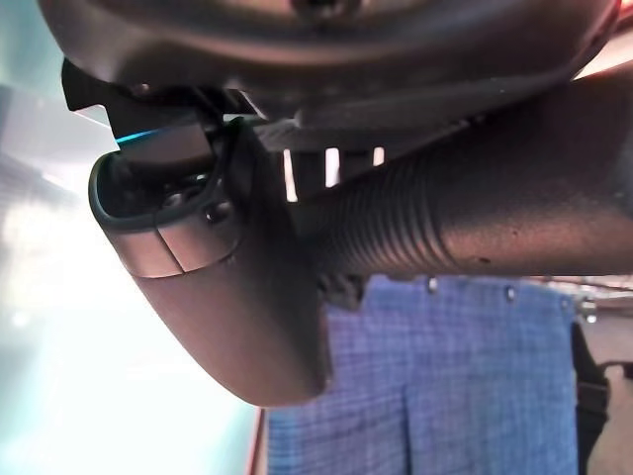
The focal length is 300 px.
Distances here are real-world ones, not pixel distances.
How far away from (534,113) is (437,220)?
2.8 centimetres

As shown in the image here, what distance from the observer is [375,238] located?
3.15 inches

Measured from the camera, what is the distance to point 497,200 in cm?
6.2

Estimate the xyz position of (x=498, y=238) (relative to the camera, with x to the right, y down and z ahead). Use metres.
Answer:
(0.039, -0.002, 0.064)

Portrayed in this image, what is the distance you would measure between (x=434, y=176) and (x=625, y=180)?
3.2 cm

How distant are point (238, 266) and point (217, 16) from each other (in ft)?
0.154

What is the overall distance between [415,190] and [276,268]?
1.56 inches

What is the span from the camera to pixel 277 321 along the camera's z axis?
8.3 cm

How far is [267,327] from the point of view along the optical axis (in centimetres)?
8.3

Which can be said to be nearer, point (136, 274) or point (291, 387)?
point (136, 274)

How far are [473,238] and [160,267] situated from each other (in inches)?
2.75

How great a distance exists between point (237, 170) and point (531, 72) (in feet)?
0.192

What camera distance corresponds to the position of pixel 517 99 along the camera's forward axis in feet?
0.198

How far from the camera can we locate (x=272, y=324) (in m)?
0.083

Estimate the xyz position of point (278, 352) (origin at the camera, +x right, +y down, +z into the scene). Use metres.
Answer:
(-0.011, 0.031, 0.088)

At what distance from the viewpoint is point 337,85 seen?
52 millimetres

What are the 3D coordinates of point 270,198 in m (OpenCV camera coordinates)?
(-0.011, -0.012, 0.072)

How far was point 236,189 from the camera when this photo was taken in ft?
0.207

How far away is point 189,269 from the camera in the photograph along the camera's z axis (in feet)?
0.224

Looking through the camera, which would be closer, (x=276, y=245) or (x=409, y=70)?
(x=409, y=70)

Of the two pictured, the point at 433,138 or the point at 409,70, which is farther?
the point at 433,138
